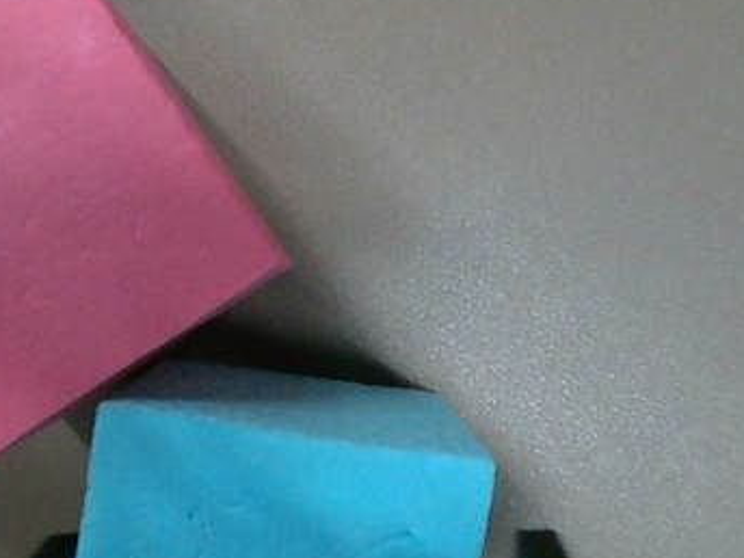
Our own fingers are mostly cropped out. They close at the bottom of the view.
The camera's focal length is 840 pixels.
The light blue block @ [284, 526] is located 49 millimetres from the end effector's fingertips.
